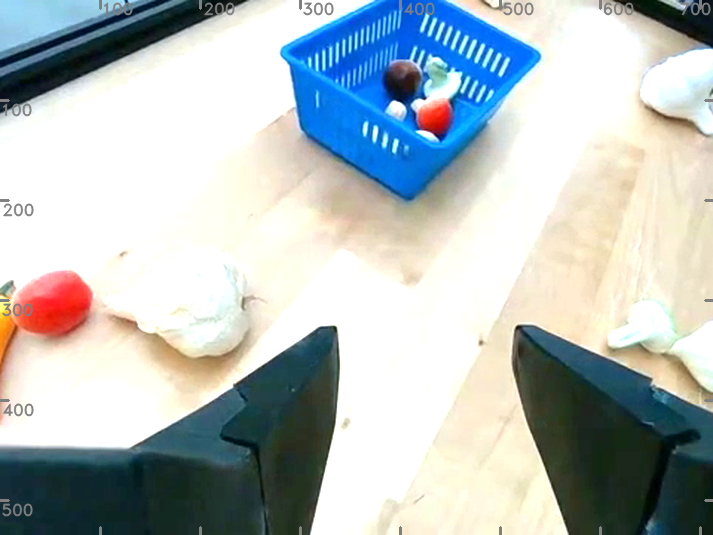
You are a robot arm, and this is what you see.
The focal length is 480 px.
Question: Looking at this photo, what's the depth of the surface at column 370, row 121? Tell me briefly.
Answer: It's roughly 0.266 metres from the lens.

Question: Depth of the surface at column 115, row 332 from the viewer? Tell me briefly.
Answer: I'd say 0.221 metres.

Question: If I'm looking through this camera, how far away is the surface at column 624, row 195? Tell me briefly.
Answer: Estimated at 0.345 metres.

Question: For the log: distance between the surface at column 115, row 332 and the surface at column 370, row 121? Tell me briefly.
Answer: approx 0.166 metres

